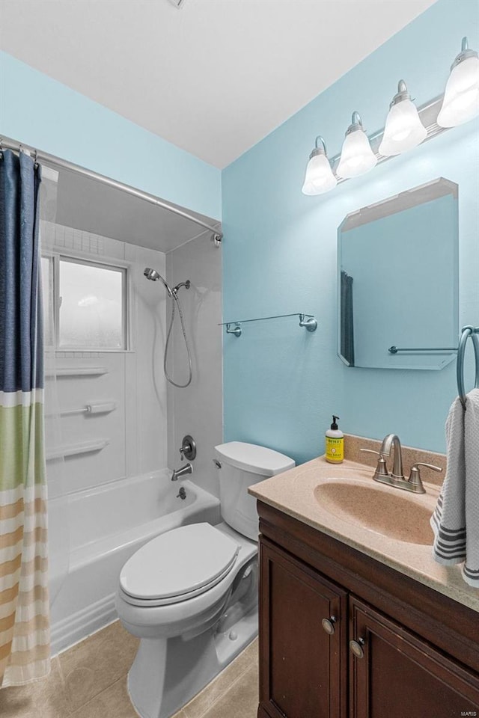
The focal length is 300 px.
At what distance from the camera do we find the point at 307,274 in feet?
4.53

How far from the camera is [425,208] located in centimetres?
101

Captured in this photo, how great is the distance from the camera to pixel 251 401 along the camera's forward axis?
65.9 inches

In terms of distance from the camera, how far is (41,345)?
1.17 metres

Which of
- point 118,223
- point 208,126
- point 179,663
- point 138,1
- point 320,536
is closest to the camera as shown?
point 320,536

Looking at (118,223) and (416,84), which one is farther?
(118,223)

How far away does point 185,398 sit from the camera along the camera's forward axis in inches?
88.6

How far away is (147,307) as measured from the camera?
2.37 metres

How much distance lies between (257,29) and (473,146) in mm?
856

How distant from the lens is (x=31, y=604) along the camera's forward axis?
111cm

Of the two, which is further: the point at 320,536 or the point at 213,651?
the point at 213,651

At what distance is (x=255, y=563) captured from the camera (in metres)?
1.44

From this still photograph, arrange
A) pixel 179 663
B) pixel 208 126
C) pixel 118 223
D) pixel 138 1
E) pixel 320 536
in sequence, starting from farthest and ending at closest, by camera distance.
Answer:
pixel 118 223 > pixel 208 126 > pixel 179 663 > pixel 138 1 > pixel 320 536

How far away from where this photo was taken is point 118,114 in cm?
144

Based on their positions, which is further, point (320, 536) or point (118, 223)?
point (118, 223)

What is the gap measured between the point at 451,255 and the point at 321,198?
609 millimetres

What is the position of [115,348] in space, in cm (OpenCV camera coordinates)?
(-94, -8, 226)

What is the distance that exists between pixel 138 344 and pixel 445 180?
6.72 feet

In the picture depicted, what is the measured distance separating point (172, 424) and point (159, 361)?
52 centimetres

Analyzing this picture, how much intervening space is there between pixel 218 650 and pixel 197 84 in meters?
2.46

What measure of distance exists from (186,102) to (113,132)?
1.24 feet

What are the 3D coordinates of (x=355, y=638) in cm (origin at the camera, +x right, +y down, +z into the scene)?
(28, 68, 73)

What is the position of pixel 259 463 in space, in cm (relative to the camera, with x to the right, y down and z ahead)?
(9, 47, 135)
